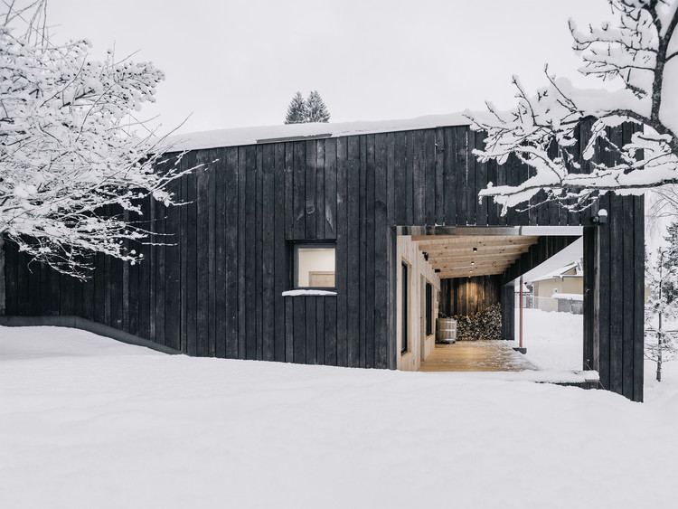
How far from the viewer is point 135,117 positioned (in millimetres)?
5391

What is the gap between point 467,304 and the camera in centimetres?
1827

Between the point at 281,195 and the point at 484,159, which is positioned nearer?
the point at 484,159

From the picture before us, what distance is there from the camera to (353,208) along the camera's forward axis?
21.0 feet

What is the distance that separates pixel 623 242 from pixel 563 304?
96.8 feet

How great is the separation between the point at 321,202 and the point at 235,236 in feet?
4.31

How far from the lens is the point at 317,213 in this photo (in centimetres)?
651

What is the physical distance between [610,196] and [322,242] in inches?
144

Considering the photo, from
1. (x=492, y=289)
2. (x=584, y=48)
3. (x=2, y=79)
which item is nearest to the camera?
(x=584, y=48)

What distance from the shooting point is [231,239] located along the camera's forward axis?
22.2 ft

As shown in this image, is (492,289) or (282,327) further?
(492,289)

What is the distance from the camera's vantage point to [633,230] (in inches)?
231

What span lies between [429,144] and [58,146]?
4.17m

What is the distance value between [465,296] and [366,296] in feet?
42.1

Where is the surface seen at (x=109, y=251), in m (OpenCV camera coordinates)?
(-2.87, -0.03, 6.06)

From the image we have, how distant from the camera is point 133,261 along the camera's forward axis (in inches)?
256

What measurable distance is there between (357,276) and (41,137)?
377cm

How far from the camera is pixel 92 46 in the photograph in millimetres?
4535

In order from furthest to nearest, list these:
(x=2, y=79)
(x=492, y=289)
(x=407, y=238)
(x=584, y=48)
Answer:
(x=492, y=289), (x=407, y=238), (x=2, y=79), (x=584, y=48)

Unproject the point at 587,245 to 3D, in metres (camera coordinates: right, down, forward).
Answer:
(3.17, -0.12, 6.19)

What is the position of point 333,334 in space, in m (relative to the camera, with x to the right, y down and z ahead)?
(-0.08, 1.04, 6.36)

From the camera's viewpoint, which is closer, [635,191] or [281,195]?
[635,191]

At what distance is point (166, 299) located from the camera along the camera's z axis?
276 inches
